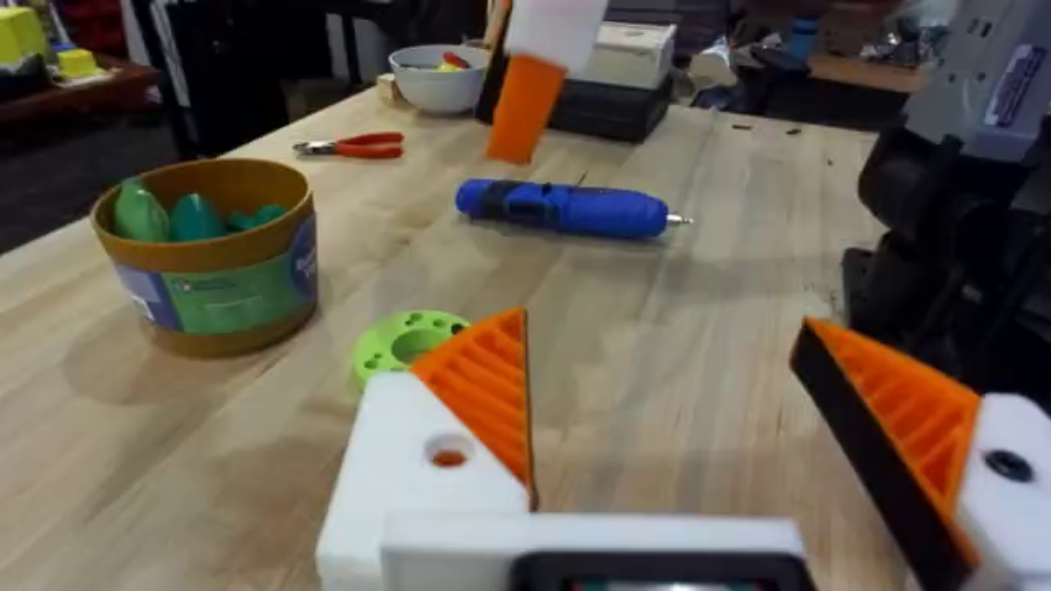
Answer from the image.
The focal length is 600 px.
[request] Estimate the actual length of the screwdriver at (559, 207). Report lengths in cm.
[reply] about 21.0 cm
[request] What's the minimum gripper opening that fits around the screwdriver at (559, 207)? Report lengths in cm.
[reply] about 4.5 cm
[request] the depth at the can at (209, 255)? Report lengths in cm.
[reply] about 36.8 cm
